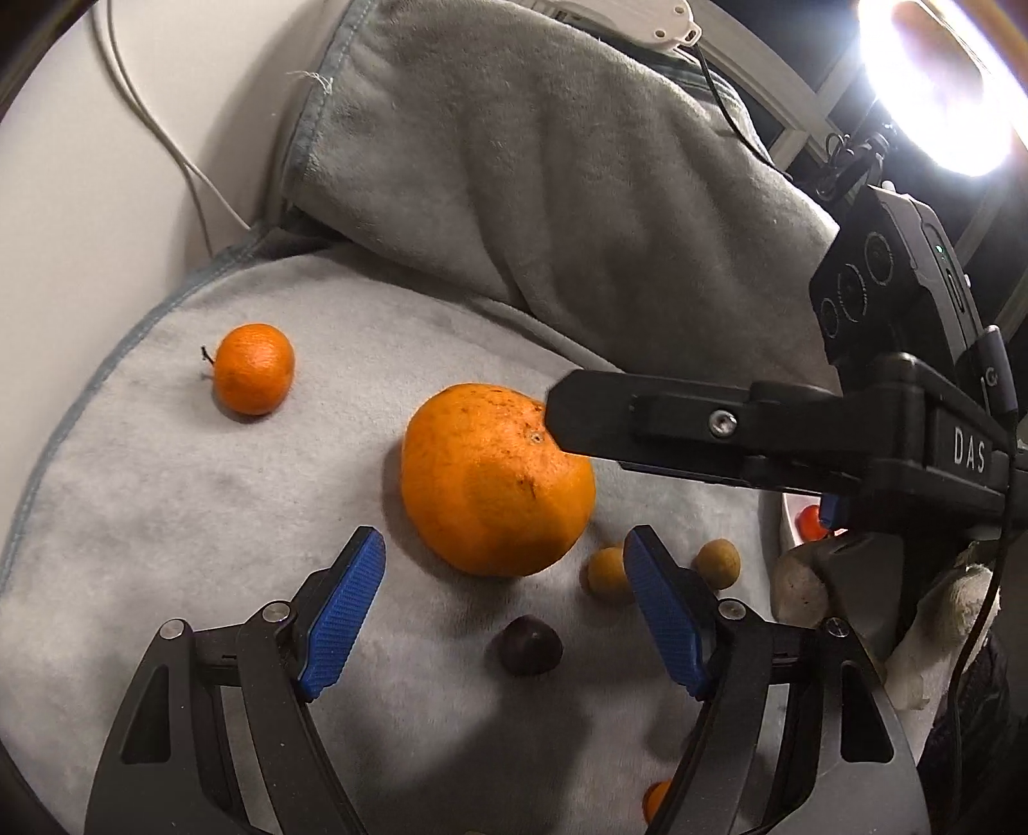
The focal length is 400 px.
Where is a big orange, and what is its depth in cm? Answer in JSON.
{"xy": [494, 497], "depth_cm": 11.4}
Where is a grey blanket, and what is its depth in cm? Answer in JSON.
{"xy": [487, 146], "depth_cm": 17.9}
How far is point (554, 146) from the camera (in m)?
0.18
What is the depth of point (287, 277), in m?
0.18
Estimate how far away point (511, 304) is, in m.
0.25
